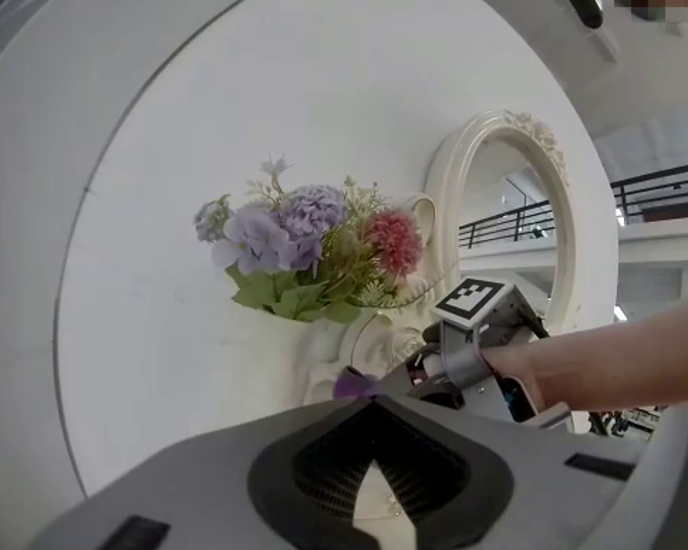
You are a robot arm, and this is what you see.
> Need depth of the cloth located at x=354, y=384 from the camera. Answer in millimetres. Digits only.
229
> Need depth of point x=394, y=373 from the camera. Answer in millimetres. Digits only.
184
> Need depth of point x=302, y=101 from the camera. Answer in millimetres. Digits only.
313
> Need depth of point x=239, y=377 from the camera. Answer in millimetres. Digits only.
287
> Need depth of point x=206, y=247 from the camera. Answer in millimetres. Digits only.
288
> Need depth of point x=411, y=311 from the camera. Answer in millimetres. Digits only.
308
> is point x=277, y=320 further away than 130 mm from cam
yes
